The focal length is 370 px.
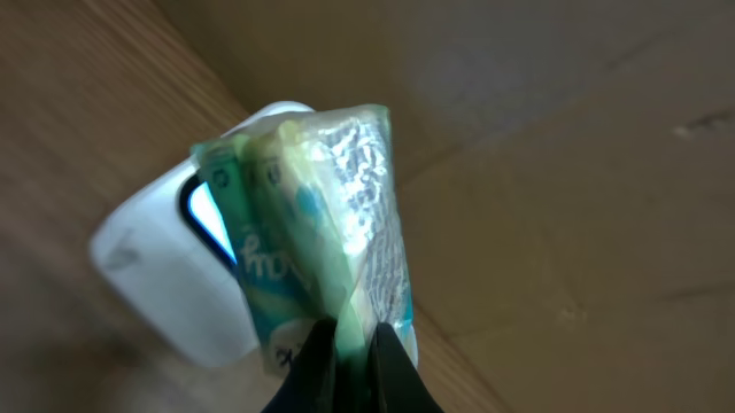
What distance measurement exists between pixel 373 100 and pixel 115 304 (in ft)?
0.632

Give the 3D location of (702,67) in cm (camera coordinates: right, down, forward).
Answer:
(14.8, -6.1, 16.2)

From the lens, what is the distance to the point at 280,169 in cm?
7.9

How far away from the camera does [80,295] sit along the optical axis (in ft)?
0.599

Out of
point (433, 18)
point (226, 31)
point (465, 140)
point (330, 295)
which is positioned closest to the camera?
point (330, 295)

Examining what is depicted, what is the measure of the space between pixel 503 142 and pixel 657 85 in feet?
0.254

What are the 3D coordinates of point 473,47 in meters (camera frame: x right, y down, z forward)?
(0.060, -0.087, 0.204)

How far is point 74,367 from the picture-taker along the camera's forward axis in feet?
0.562

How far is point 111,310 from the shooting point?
18.8cm

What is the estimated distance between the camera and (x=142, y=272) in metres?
0.190

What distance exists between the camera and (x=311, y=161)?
0.268ft

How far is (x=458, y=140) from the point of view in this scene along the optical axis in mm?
240

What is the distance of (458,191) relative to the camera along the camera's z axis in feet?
0.860

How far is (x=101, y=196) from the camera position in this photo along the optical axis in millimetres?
204

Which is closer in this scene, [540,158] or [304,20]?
[540,158]

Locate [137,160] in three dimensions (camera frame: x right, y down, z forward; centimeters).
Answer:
(-13.6, -2.7, 22.2)

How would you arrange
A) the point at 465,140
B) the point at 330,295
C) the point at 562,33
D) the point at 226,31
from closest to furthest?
1. the point at 330,295
2. the point at 562,33
3. the point at 465,140
4. the point at 226,31

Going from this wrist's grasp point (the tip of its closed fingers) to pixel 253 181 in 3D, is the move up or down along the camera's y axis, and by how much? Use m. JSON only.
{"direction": "up", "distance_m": 0.040}

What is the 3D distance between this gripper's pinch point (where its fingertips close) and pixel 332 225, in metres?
0.033

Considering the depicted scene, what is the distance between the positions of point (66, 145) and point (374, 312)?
207 mm

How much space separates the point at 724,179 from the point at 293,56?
0.849 feet

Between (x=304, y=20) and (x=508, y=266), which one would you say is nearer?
(x=304, y=20)

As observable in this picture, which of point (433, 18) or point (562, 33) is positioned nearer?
point (562, 33)

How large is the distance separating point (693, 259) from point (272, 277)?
24.2cm

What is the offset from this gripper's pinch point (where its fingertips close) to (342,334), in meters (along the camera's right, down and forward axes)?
(-0.005, -0.006, -0.012)

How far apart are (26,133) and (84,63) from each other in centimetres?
5.8

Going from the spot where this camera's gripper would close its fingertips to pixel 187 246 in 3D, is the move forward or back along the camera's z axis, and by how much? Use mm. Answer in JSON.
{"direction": "forward", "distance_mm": 70}
